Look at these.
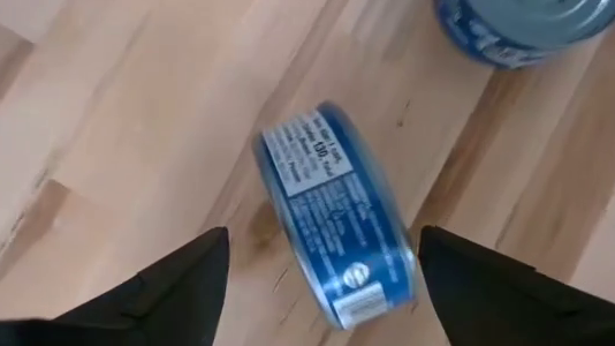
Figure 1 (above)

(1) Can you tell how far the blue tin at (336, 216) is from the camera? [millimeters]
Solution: 114mm or so.
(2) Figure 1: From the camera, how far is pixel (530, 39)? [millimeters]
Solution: Close to 170mm.
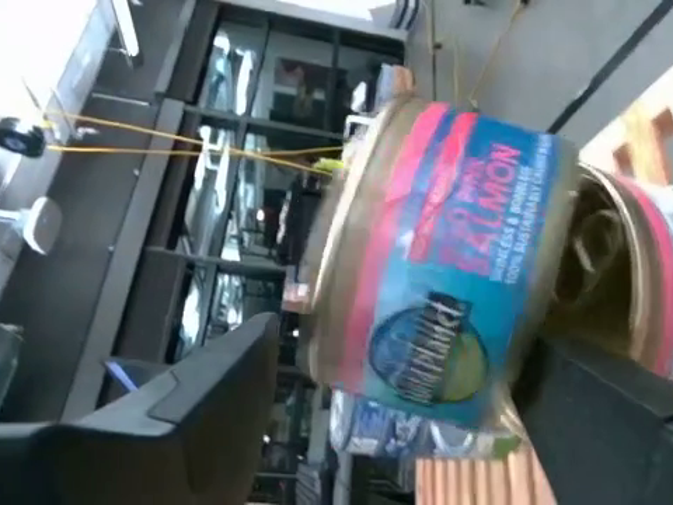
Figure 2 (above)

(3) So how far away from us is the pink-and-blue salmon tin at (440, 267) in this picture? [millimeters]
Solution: The pink-and-blue salmon tin at (440, 267) sits about 88mm away.
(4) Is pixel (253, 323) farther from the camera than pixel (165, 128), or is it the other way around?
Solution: That's pixel (165, 128).
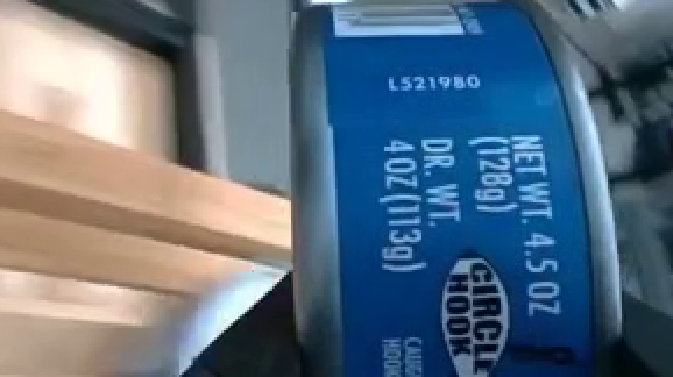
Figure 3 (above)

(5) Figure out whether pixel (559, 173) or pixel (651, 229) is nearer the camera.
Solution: Going with pixel (559, 173).
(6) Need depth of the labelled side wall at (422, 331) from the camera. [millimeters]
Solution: Looks like 77mm.
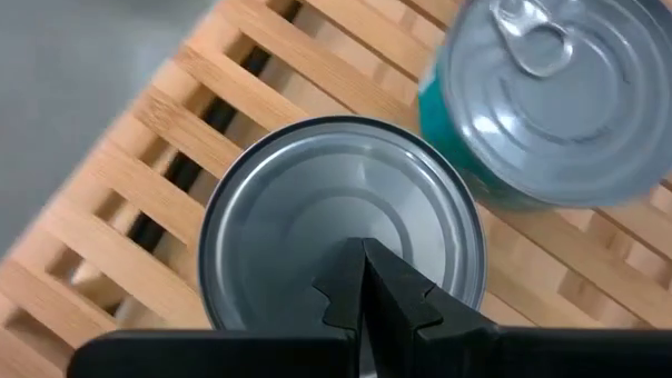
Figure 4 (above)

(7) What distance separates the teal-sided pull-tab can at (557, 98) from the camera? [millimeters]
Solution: Depth: 97mm.
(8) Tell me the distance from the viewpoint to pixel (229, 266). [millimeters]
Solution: Roughly 105mm from the viewpoint.
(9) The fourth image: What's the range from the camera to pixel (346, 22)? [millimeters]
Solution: Roughly 143mm from the viewpoint.
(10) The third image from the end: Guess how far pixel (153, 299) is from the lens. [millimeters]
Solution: I'd estimate 3394mm.
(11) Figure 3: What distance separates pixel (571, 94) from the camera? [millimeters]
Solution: Roughly 85mm.
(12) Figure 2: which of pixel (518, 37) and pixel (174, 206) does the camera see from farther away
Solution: Farther: pixel (174, 206)
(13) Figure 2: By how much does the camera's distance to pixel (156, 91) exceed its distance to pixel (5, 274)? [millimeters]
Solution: Approximately 732mm.
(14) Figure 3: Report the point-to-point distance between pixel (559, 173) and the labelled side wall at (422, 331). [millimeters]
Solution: 23mm
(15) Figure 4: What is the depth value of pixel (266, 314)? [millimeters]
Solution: Its depth is about 106mm.
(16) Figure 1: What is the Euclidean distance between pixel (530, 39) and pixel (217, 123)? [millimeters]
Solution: I'd say 154mm.
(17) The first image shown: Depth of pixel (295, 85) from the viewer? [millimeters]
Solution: About 201mm from the camera.
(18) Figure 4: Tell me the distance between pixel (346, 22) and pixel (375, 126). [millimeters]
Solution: Roughly 56mm in a straight line.
